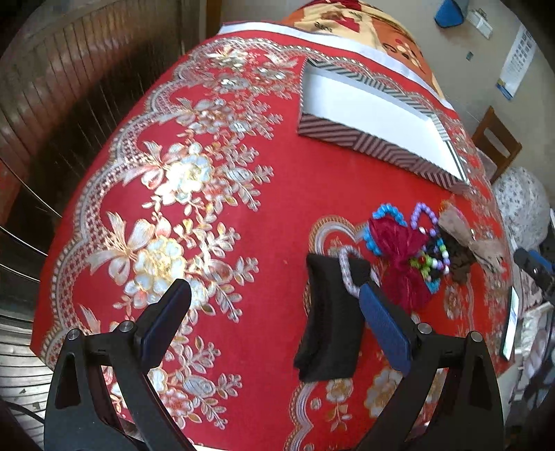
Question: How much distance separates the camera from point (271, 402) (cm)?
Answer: approx. 13.7 cm

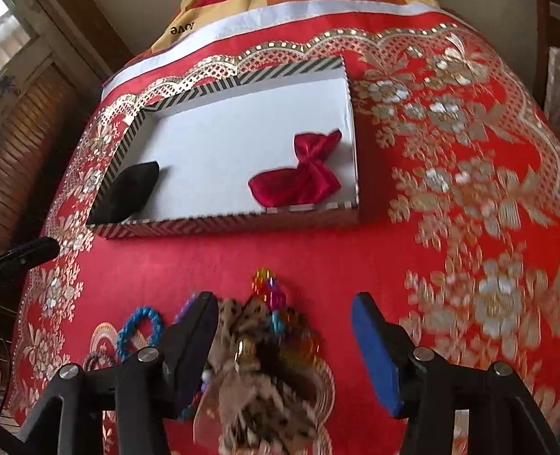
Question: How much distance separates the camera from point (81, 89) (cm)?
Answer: approx. 61.6 cm

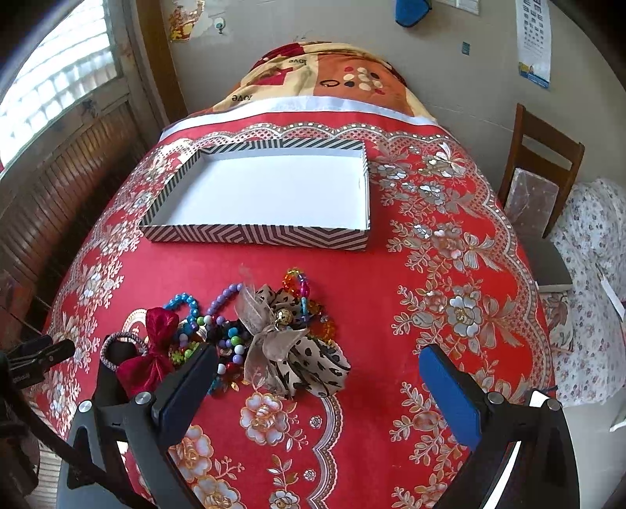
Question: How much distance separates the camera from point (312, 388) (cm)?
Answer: approx. 14.7 cm

